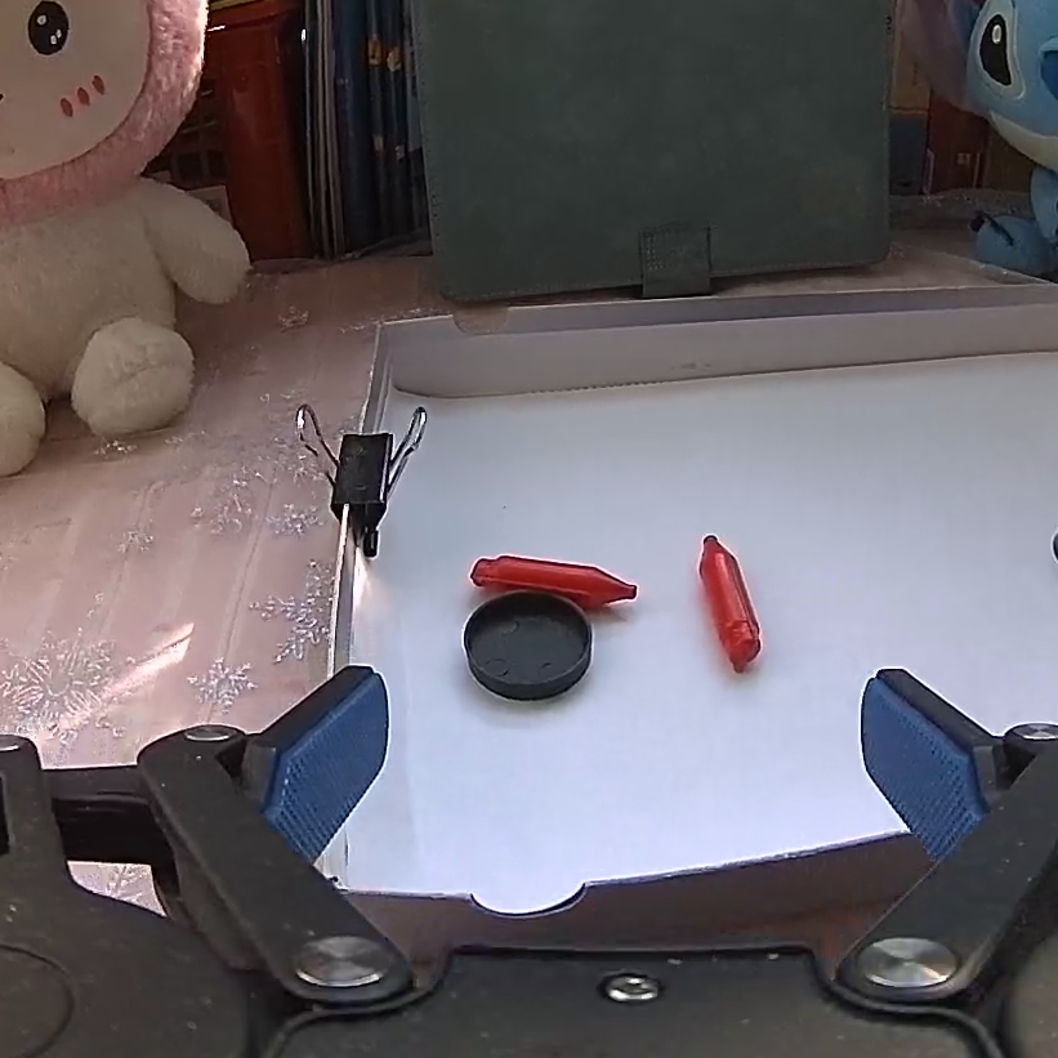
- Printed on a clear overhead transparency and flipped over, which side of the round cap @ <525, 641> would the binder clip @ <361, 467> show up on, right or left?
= right
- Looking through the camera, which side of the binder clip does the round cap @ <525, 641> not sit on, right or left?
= left
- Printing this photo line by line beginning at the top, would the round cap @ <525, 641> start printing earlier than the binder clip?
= no
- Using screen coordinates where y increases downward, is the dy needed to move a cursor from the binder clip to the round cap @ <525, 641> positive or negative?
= positive
